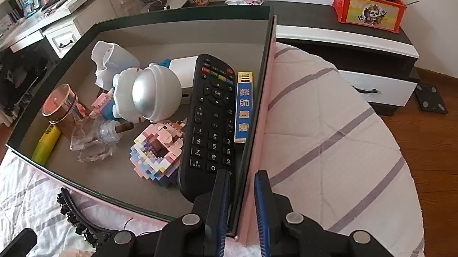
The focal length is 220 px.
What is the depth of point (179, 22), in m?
0.265
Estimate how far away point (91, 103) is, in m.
0.241
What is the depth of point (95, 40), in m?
0.285
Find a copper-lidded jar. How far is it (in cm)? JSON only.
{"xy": [63, 108], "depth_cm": 17.4}
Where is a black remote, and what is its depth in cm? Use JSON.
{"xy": [209, 129], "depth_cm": 17.0}
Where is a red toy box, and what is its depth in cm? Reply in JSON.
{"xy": [375, 13], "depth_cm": 78.4}
